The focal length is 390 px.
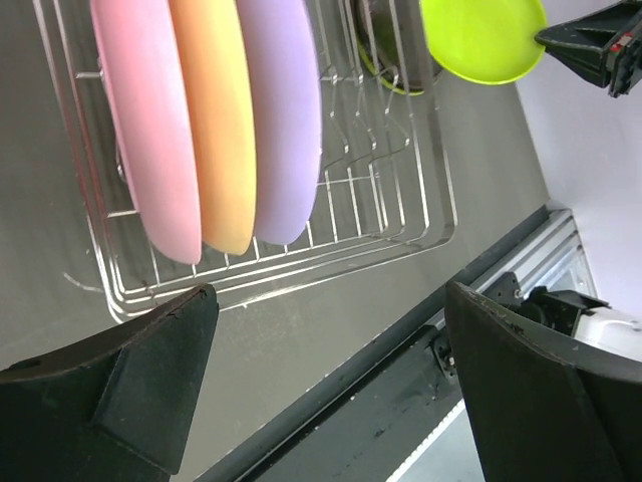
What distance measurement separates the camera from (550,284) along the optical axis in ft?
2.18

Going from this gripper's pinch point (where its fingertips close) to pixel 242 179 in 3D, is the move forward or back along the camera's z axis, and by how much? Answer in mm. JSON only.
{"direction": "forward", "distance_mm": 44}

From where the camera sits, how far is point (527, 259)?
0.64 m

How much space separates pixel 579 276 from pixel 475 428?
73.1 centimetres

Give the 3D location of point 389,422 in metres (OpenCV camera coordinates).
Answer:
(0.077, 0.218, 0.470)

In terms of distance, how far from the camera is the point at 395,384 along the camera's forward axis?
1.574ft

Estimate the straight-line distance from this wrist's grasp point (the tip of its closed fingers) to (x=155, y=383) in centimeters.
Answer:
6.9

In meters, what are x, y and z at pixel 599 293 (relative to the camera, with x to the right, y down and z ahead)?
(0.520, 0.099, 0.738)

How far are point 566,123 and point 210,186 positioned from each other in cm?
66.6

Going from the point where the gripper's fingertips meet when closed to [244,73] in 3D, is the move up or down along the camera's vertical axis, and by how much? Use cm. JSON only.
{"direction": "up", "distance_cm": 9.5}

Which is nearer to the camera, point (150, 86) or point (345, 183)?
point (150, 86)

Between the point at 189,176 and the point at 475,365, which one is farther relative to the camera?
the point at 189,176

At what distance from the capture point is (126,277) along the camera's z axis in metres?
0.33

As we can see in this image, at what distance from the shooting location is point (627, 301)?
70.6 centimetres

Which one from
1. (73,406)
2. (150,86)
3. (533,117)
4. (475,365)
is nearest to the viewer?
(73,406)

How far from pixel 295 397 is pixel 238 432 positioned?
2.62 inches

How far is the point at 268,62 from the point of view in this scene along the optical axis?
19.3 cm

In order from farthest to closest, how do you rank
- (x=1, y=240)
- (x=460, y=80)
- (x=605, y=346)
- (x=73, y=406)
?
(x=460, y=80) → (x=605, y=346) → (x=1, y=240) → (x=73, y=406)

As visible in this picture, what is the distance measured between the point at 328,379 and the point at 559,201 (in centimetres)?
54.8

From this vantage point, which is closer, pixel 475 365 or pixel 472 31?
pixel 475 365

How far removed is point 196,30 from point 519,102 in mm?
615

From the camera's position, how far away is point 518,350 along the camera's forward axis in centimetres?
8.9

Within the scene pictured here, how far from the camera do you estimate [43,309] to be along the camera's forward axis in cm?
30.1

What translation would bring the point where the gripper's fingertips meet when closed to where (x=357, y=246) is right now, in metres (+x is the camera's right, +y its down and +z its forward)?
(0.036, -0.014, 0.308)

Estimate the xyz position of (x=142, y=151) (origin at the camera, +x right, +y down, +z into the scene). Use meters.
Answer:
(-0.081, -0.040, 0.173)

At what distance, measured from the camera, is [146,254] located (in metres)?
0.34

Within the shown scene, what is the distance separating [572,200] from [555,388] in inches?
29.54
